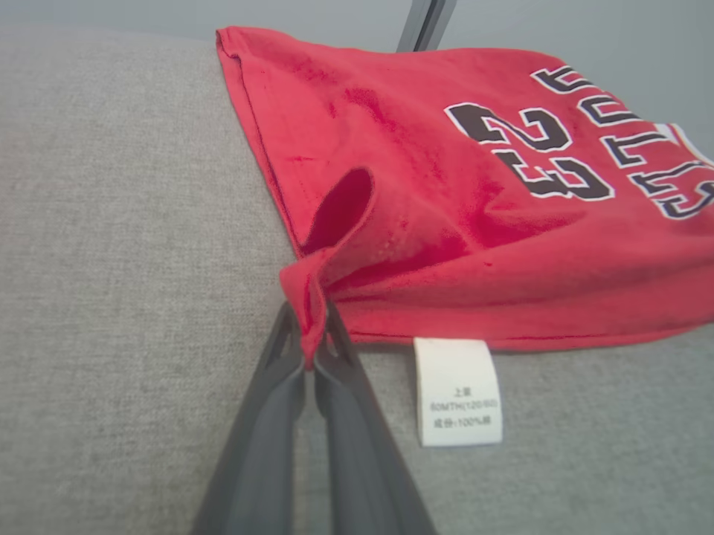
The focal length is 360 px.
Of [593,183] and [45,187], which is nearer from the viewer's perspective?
[45,187]

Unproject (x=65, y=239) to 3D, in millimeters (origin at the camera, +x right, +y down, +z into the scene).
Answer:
(-99, -10, 113)

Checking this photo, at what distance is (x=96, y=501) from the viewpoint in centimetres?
7.4

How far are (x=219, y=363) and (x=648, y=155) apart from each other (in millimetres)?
281

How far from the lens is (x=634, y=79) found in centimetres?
72.7

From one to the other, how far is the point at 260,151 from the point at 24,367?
12.6cm

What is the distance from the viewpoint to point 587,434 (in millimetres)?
123

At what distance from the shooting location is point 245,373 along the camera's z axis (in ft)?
0.335

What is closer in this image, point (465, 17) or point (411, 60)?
point (411, 60)

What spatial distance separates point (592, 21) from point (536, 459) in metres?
0.772

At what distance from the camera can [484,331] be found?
0.128m

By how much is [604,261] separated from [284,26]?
54.9 cm

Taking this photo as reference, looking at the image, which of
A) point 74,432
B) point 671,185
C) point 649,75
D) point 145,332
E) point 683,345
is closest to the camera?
point 74,432

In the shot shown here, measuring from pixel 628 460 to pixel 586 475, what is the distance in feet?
0.065

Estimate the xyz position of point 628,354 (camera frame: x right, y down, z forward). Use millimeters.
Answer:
(107, 34, 151)

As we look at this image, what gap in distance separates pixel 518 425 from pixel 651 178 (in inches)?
7.72

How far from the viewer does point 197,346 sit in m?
0.103

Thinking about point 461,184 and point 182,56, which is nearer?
point 461,184

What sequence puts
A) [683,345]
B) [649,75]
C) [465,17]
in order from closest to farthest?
[683,345] → [465,17] → [649,75]

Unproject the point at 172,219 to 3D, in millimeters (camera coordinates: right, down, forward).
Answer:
(-69, -18, 131)

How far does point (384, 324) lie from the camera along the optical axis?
116 mm

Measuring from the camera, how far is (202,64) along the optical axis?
9.05 inches

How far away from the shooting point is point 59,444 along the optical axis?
78 millimetres
